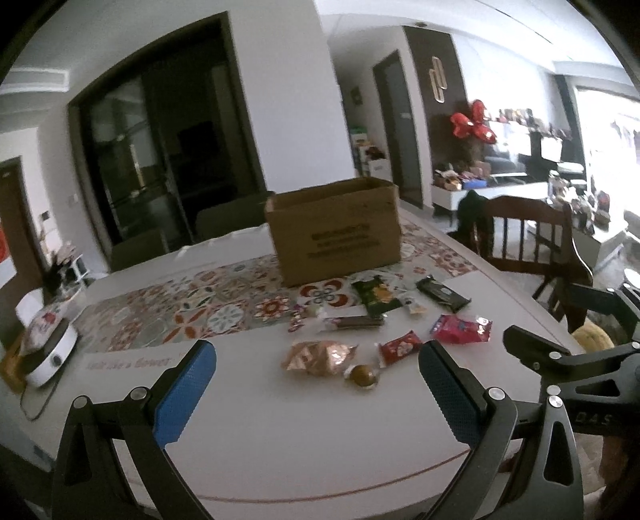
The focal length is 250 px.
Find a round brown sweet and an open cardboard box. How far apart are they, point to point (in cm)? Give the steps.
Round brown sweet: at (362, 375), depth ≈ 25.0 cm
Open cardboard box: at (335, 234), depth ≈ 41.7 cm
Offset in the image plane ≈ 17.9 cm
Depth offset = 41.7 - 25.0 = 16.7 cm
Distance = √(offset in the image plane² + depth offset²) = √(17.9² + 16.7²) = 24.5 cm
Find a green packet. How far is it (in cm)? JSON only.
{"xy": [375, 297], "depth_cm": 37.0}
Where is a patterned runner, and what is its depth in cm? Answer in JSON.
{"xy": [207, 305], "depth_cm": 47.1}
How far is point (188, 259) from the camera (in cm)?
74.1
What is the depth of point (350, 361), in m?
0.279
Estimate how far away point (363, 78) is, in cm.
306.4
